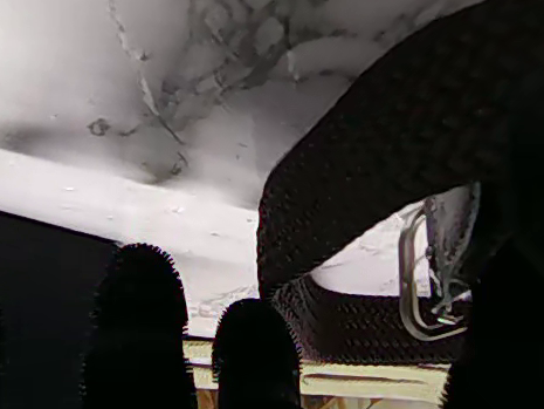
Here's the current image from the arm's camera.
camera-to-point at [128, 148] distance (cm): 16
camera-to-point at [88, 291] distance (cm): 21
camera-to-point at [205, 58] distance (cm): 13
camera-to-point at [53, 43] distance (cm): 12
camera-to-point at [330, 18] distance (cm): 12
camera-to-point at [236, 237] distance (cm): 22
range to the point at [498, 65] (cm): 10
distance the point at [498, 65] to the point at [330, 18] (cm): 3
